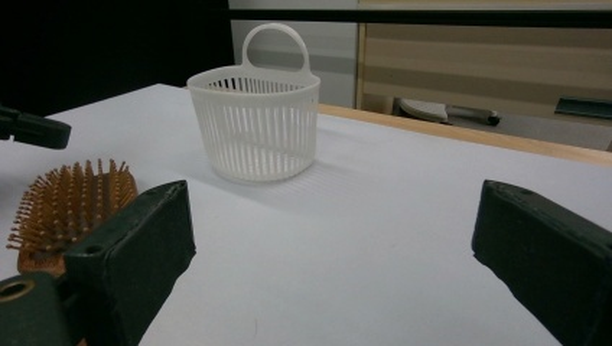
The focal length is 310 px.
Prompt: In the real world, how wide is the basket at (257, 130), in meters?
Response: ~0.127 meters

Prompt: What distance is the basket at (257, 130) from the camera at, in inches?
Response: ~11.4 inches

